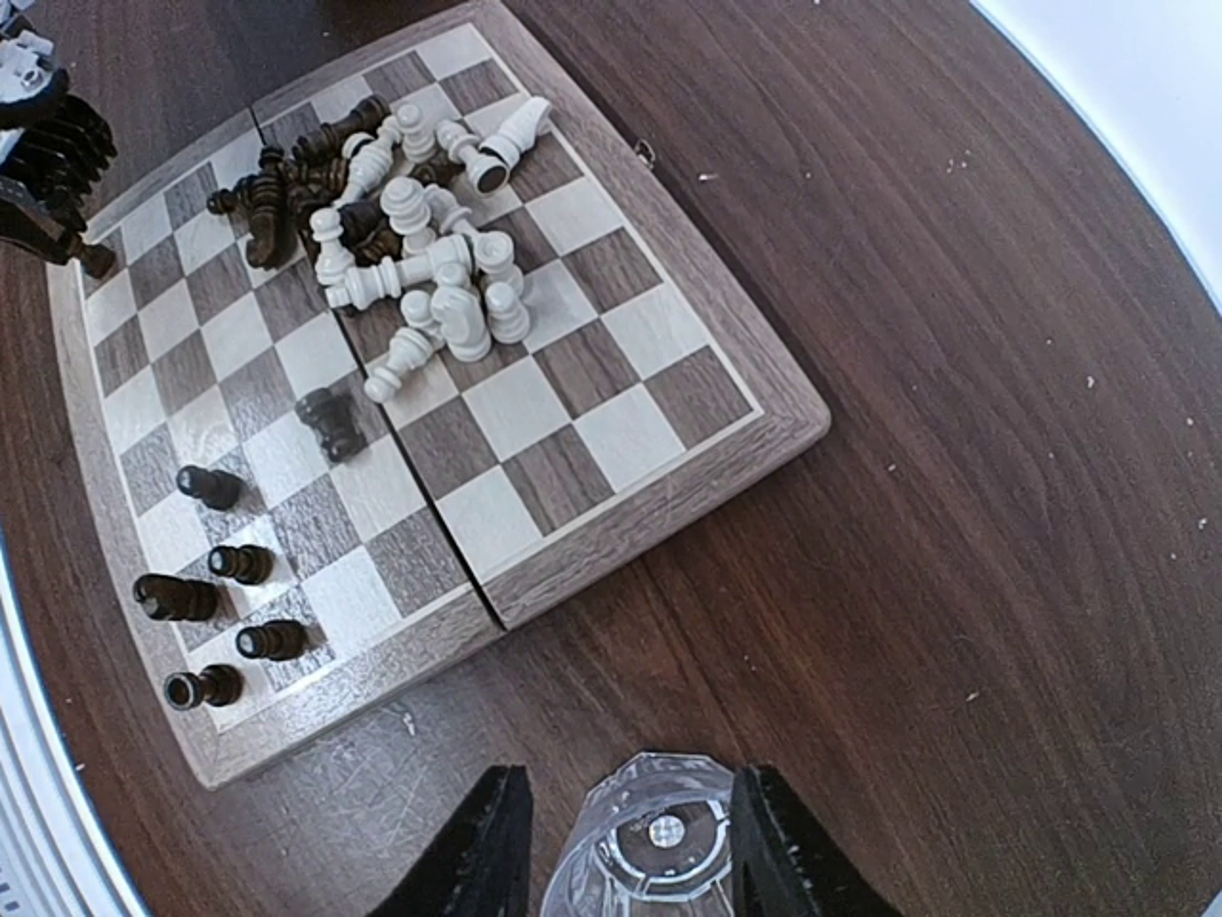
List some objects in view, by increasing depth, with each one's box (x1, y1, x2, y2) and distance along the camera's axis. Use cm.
black chess piece: [134, 573, 218, 621]; 17.8 cm
black chess piece: [164, 665, 242, 711]; 19.2 cm
black chess piece: [235, 619, 307, 661]; 19.6 cm
white chess piece: [380, 178, 437, 256]; 20.1 cm
black chess piece: [208, 544, 275, 586]; 20.1 cm
black chess piece: [176, 466, 242, 512]; 20.9 cm
white chess piece: [401, 288, 445, 352]; 21.2 cm
white chess piece: [432, 287, 493, 363]; 21.3 cm
clear glass cup: [540, 753, 733, 917]; 21.5 cm
white chess piece: [472, 231, 525, 296]; 21.6 cm
white chess piece: [309, 206, 355, 287]; 21.7 cm
wooden chess board: [50, 2, 829, 787]; 21.9 cm
white chess piece: [365, 327, 433, 403]; 22.1 cm
white chess piece: [485, 283, 531, 344]; 22.6 cm
black chess piece: [296, 388, 367, 464]; 22.9 cm
black chess piece: [292, 96, 391, 166]; 23.4 cm
white chess piece: [332, 117, 401, 206]; 24.0 cm
white chess piece: [435, 120, 510, 195]; 24.2 cm
white chess piece: [479, 96, 552, 170]; 24.7 cm
white chess piece: [395, 103, 437, 166]; 24.8 cm

